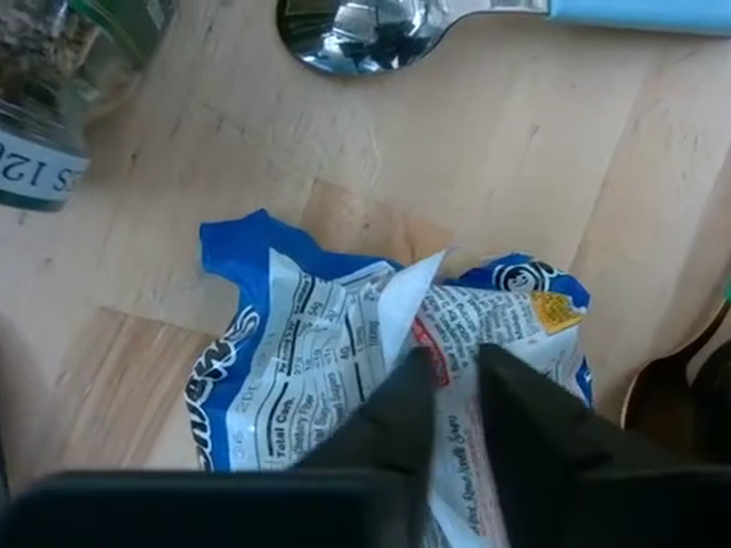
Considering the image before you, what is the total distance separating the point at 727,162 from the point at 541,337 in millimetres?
117

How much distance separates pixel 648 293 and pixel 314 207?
12.1cm

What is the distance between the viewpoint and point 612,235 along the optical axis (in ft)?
0.52

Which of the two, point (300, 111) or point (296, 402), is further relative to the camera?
point (300, 111)

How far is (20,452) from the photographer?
0.13m

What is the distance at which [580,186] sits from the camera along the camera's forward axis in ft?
0.50

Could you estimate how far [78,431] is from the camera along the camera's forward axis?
131 mm

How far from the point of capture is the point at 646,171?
15.7 centimetres

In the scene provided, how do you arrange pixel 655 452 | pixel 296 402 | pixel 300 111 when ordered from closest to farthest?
pixel 655 452 → pixel 296 402 → pixel 300 111

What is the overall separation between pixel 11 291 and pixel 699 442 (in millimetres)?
198

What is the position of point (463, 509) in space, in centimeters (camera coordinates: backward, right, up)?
(-10.1, 2.1, -4.9)

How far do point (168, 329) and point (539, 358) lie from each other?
9.3cm

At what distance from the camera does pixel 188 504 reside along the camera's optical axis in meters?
0.04

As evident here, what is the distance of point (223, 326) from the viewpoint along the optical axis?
134 millimetres

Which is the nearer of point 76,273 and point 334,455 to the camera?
point 334,455

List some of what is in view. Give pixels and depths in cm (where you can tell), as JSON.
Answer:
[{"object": "blue-handled spoon", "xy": [635, 12]}, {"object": "spice jar", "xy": [11, 92], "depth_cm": 8.0}, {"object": "blue snack bag", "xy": [375, 378]}]

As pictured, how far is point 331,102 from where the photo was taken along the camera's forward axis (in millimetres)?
130

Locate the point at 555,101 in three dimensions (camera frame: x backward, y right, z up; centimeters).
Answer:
(-14.4, 5.7, 5.2)
